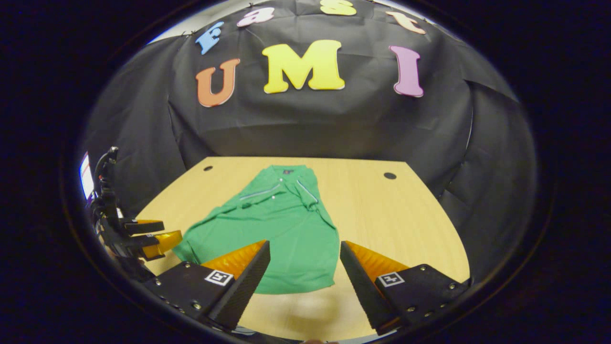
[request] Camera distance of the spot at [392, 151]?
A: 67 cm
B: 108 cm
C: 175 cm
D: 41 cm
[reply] A: 67 cm
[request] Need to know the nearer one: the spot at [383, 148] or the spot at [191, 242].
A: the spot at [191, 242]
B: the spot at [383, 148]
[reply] A: the spot at [191, 242]
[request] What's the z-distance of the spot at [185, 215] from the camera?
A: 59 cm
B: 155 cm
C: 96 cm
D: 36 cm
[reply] D: 36 cm
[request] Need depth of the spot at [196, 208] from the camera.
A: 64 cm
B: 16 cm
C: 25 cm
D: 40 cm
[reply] D: 40 cm
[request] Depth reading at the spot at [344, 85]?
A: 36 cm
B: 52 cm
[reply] B: 52 cm
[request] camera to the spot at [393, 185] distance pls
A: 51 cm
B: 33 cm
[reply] A: 51 cm
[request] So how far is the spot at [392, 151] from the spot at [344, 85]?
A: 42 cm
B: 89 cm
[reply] A: 42 cm
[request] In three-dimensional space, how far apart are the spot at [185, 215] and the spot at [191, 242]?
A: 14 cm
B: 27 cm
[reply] A: 14 cm
